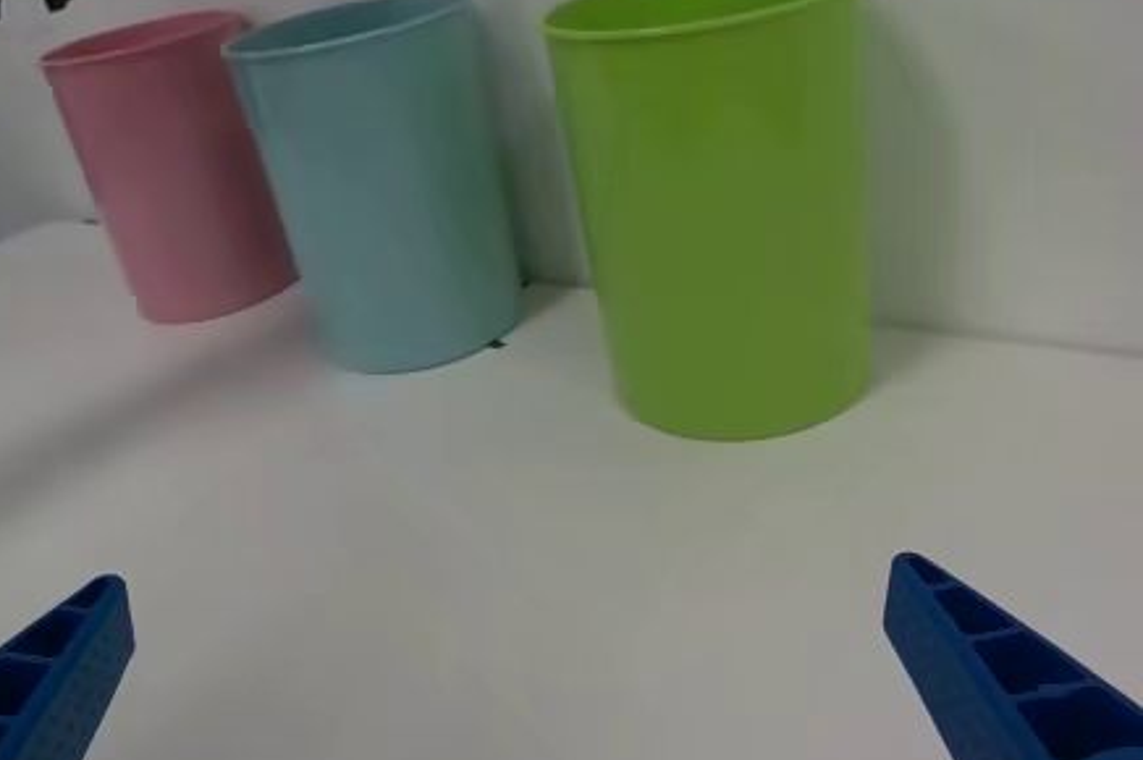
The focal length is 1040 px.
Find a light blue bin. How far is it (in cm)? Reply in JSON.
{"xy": [384, 182], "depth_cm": 59.3}
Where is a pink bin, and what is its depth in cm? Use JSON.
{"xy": [161, 166], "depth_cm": 73.5}
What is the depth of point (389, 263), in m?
0.619
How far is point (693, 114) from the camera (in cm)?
43.7
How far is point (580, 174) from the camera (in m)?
0.493
